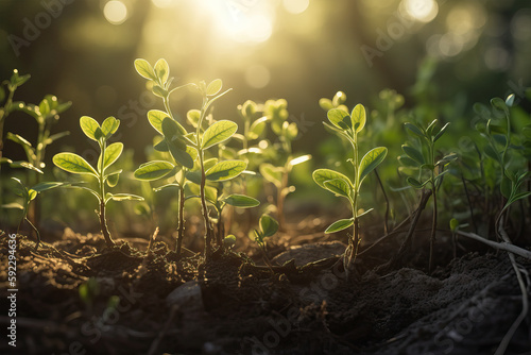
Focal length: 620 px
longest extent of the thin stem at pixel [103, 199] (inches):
2.3
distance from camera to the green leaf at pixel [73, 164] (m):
0.345
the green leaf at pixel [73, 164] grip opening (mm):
10
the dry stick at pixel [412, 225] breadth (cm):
0.4
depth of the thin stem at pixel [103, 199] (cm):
34.8
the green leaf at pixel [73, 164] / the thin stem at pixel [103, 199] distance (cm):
2.5
